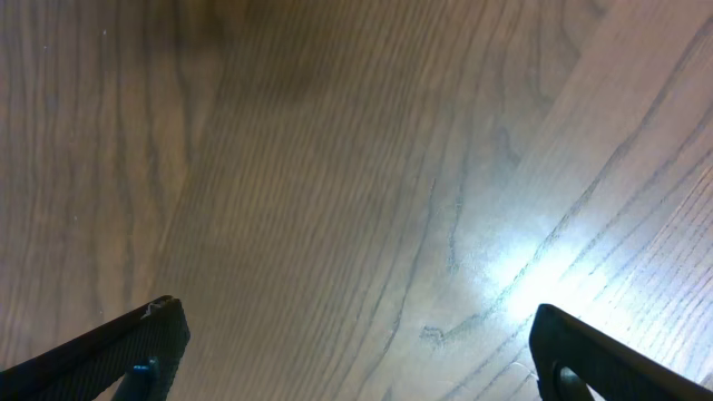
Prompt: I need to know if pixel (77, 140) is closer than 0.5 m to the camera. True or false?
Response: true

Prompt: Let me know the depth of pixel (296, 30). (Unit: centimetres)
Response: 20.0

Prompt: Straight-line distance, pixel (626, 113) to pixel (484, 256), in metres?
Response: 0.114

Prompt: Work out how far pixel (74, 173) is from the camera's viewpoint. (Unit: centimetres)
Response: 22.9

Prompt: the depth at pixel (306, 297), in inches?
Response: 9.5

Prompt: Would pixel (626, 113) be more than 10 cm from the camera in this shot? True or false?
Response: true

